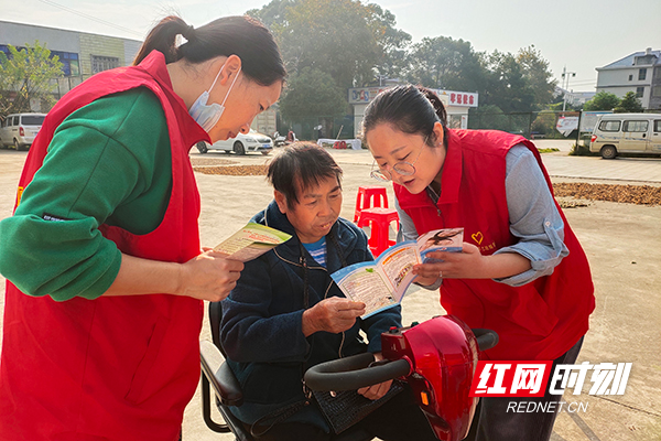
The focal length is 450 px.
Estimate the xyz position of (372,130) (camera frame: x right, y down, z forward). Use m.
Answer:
(0.14, -0.31, 1.54)

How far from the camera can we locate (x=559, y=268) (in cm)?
146

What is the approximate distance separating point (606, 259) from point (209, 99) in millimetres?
4959

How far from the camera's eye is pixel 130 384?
1.00 metres

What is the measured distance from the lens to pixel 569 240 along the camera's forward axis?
4.80 feet

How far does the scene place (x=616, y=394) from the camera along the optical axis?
8.23 ft

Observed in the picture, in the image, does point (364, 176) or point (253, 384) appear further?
point (364, 176)

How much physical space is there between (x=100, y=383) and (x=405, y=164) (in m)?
1.06

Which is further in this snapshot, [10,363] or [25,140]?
[25,140]

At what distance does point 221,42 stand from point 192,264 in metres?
0.57

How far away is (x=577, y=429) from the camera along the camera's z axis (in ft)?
7.30

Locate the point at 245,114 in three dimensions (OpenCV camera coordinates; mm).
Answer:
(-238, -296, 1261)

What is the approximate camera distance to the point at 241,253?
1070 millimetres

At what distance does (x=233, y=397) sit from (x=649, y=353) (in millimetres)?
2839

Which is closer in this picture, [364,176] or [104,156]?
[104,156]

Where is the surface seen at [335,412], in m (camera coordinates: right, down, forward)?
(0.02, 0.61, 1.44)

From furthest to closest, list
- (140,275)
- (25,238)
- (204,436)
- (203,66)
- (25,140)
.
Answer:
(25,140) > (204,436) > (203,66) > (140,275) > (25,238)

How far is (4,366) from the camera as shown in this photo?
97 centimetres

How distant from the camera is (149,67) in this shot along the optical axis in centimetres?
101

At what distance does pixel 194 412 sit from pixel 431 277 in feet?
5.36

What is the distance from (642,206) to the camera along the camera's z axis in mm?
7820

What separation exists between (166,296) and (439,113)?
3.81 feet

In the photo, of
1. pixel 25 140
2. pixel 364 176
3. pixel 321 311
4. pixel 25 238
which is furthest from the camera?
pixel 25 140
